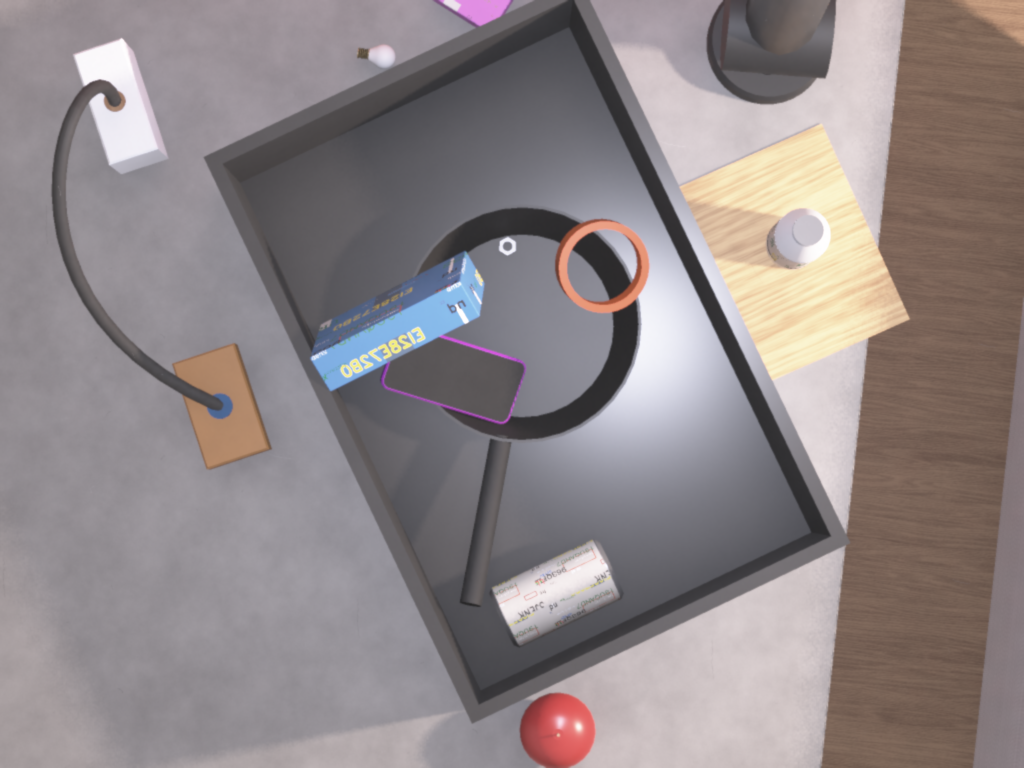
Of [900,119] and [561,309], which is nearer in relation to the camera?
[561,309]

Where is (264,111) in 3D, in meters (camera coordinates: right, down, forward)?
(-0.254, -0.279, 2.686)

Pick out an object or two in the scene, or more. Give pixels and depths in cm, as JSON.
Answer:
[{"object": "can", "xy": [556, 593], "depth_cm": 260.1}]

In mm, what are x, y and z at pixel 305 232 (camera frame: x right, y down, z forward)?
(-211, -155, 2679)

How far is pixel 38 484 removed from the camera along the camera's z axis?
267.3 cm

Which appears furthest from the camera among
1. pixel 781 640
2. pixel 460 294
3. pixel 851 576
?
pixel 851 576

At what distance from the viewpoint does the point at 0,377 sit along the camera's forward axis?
2677 millimetres

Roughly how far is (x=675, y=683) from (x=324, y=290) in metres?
0.537

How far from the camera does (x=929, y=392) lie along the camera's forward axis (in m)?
3.464

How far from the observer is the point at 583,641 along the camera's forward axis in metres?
2.661

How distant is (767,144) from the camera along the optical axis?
2686mm

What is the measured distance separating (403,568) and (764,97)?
1.994 ft

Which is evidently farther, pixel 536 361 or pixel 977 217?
pixel 977 217

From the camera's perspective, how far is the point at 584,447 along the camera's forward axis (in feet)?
8.766

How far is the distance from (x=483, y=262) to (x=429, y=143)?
0.134m

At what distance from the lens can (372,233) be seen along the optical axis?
2679 millimetres

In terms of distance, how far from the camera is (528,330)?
2.672 metres

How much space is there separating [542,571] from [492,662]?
119 mm
